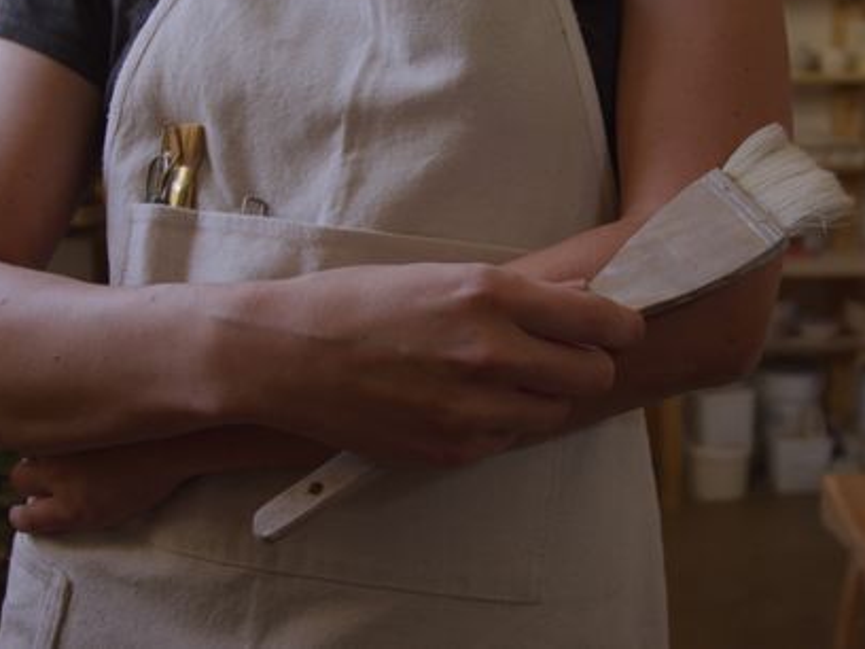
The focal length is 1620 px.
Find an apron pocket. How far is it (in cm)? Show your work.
Position in the image: (395, 505)
Opposite edges: (145, 204), (484, 599)
Size in the image = sqrt((484 - 145)^2 + (599 - 204)^2) = 521 px
True size: about 29.9 cm
Depth = focal length * true size / size in the image = 1620 * 29.9 / 521 = 93.0 cm
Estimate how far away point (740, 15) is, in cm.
91.7
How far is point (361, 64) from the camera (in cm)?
92.9
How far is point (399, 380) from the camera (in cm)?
79.5
